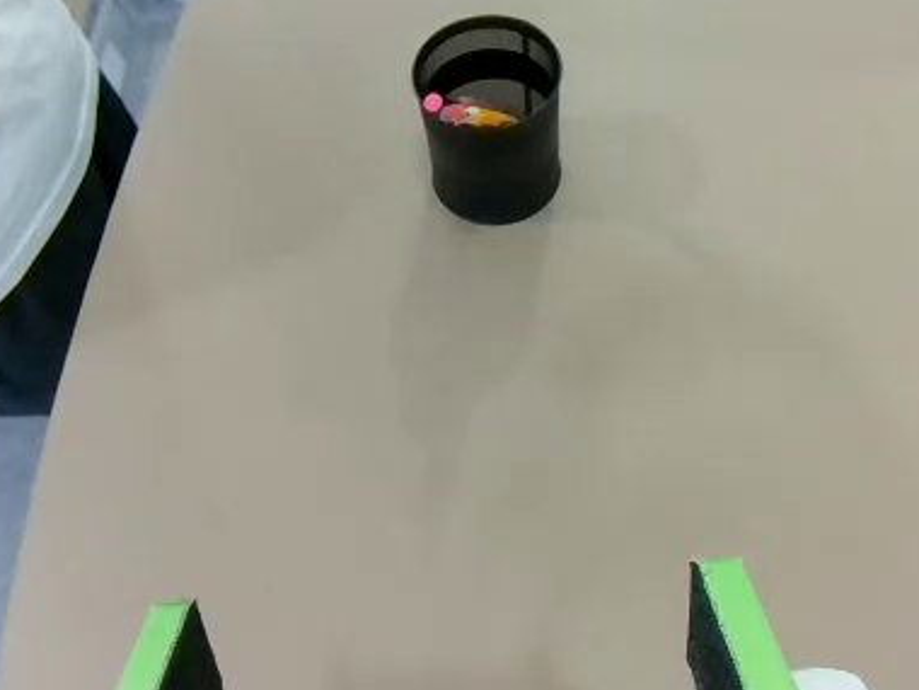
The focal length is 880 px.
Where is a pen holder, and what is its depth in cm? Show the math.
Location: (494, 64)
Edges: (487, 18), (487, 223)
Size in pixels = 223 − 18 = 205 px
True size ≈ 12.4 cm
Depth = focal length × true size ÷ size in pixels = 880 × 12.4 ÷ 205 = 53.2 cm
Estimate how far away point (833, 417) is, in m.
0.472
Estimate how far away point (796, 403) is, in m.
0.477
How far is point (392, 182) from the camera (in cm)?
55.8
